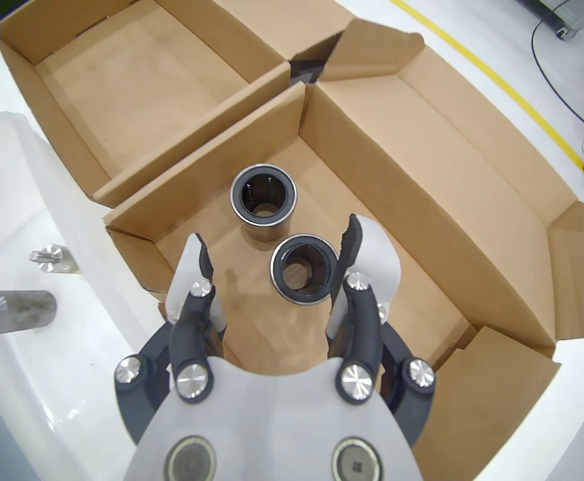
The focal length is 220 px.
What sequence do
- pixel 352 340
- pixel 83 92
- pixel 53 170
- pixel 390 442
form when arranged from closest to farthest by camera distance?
1. pixel 390 442
2. pixel 352 340
3. pixel 53 170
4. pixel 83 92

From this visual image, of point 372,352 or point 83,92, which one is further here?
point 83,92

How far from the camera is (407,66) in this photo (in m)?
0.31

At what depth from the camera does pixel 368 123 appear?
0.20m

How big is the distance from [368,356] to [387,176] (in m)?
0.18

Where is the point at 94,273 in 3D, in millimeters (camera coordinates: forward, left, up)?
(125, 113, -25)

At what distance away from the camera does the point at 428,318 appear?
221 mm

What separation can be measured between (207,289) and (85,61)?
0.40m

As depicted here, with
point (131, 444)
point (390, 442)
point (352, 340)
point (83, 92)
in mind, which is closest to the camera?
point (390, 442)

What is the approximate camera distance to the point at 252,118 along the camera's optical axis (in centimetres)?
19.1

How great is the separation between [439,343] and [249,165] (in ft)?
0.91

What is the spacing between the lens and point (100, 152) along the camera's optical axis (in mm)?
248

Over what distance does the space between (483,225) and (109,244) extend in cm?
30.8

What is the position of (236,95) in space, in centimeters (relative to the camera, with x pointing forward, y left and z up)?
(19.6, 4.5, 12.4)

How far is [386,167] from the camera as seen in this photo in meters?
0.19

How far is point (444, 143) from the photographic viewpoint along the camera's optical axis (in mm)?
259

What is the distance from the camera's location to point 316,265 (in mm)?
187

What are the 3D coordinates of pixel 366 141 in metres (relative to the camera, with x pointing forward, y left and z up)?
(0.194, -0.072, 0.081)

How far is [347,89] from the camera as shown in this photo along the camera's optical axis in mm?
216

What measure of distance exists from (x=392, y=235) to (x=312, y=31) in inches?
10.52

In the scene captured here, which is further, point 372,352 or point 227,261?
point 227,261

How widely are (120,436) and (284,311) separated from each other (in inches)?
7.72

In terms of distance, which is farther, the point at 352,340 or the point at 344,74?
the point at 344,74
